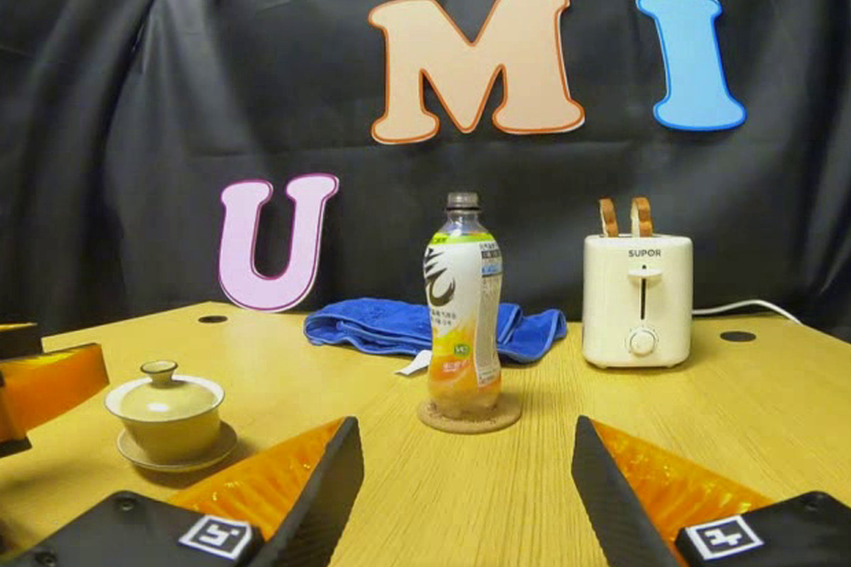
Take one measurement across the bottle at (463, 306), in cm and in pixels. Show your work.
Real span ≈ 6.2 cm
Endpoints: (428, 306), (498, 306)
Span in the image = 498 − 428 = 70 px
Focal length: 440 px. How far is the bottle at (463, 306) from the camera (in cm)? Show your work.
Depth = focal length × real span ÷ span in the image = 440 × 6.2 ÷ 70 = 39.0 cm
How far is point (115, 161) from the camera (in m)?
0.829
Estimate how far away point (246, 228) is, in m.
0.896
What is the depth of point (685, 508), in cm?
8.1
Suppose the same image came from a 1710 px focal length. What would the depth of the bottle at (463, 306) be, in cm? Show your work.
Depth = focal length × real span ÷ span in the image = 1710 × 6.2 ÷ 70 = 151.5 cm
